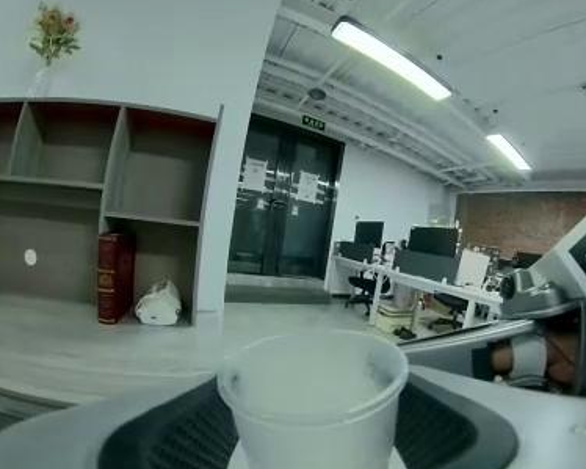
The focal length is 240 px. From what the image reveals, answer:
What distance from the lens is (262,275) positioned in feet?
12.006

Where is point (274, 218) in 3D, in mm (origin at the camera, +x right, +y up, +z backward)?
(-282, 249, -3703)

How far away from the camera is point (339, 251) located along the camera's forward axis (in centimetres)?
381.2

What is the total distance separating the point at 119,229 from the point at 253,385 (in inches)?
29.35

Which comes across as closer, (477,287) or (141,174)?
(141,174)

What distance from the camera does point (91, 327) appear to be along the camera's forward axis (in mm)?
455

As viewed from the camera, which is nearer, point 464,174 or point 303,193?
point 303,193

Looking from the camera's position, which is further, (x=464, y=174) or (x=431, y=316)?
(x=464, y=174)

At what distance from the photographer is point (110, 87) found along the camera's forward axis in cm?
58.9

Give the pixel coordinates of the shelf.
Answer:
[82,173]

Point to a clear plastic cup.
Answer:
[312, 449]

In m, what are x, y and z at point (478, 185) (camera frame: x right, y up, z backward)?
(4.039, 1.150, -4.338)

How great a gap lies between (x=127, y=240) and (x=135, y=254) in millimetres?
90

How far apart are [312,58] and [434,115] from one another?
1775 mm

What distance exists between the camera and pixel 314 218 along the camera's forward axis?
12.832 feet

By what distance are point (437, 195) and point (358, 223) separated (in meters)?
2.547

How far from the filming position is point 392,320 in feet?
8.791

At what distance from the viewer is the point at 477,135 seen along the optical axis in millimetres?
2844

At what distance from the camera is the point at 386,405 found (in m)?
0.054
